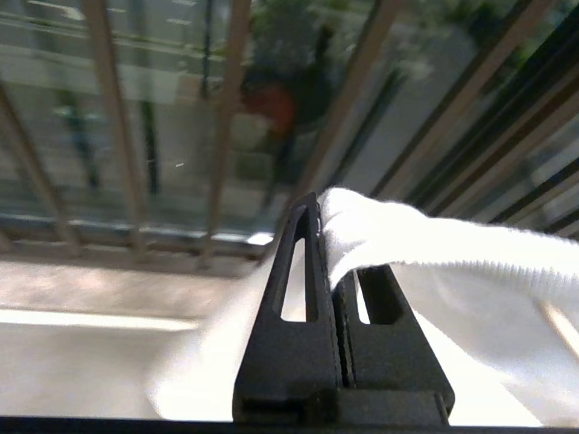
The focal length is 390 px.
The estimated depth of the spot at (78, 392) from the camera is 38.4 inches.
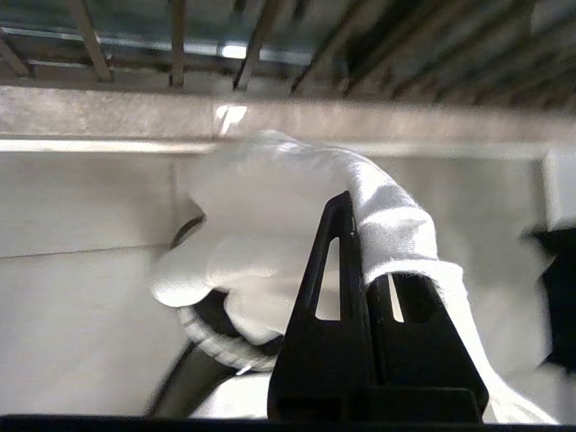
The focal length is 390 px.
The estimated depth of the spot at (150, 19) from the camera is 25.3 inches.
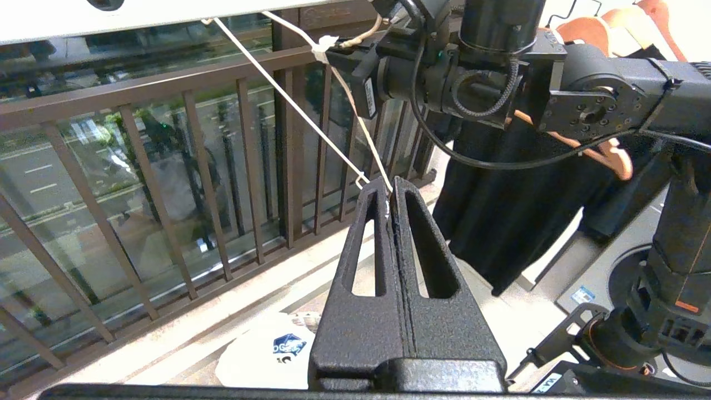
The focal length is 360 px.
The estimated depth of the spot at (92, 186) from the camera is 32.0 inches.
